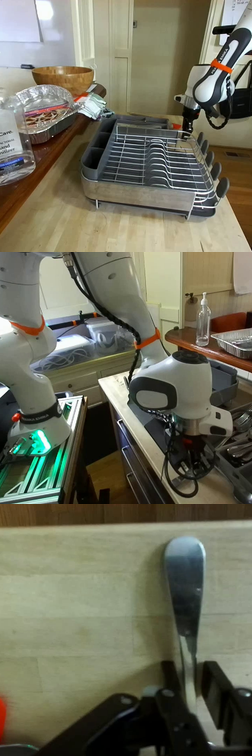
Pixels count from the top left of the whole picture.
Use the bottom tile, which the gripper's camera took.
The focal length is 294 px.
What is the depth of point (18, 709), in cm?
18.3
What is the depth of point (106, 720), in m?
0.11
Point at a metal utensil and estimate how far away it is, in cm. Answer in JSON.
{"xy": [186, 621], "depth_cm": 15.4}
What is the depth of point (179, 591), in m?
0.15
